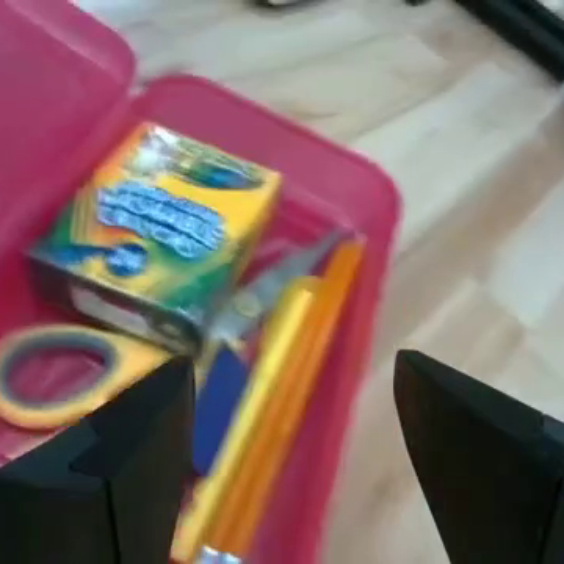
Operator: Suppose the yellow-handled scissors at (57,376) doesn't move. Would the gripper need to move left to come in line with it? Yes or no?
Robot: yes
Operator: For the green-and-yellow crayon box at (157,227) to reach the location of the yellow stick at (282,353), what distances along the camera's left/right, up/down and forward/back are needed?
Robot: 51 mm right, 51 mm down and 7 mm forward
Operator: Would going 40 mm forward leave the gripper's fingertips short of the yellow-handled scissors at (57,376)? Yes or no?
Robot: yes
Operator: relative to the green-and-yellow crayon box at (157,227), is the yellow-handled scissors at (57,376) down or up in the photo
Robot: down
